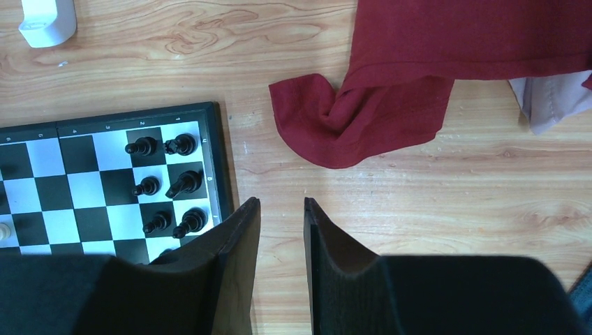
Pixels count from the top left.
Is point [21, 187] more distant from the camera than 0.5 m? -> No.
How far into the scene is point [459, 204], counting from the camera? -> 0.247 m.
What's the range from the camera to point [234, 116]? -> 0.255 m.
Camera distance of point [540, 49]? -> 0.168 m.
Tell me the distance between the camera and point [308, 160]. -> 0.230 m.
depth of point [341, 185] -> 0.255 m.
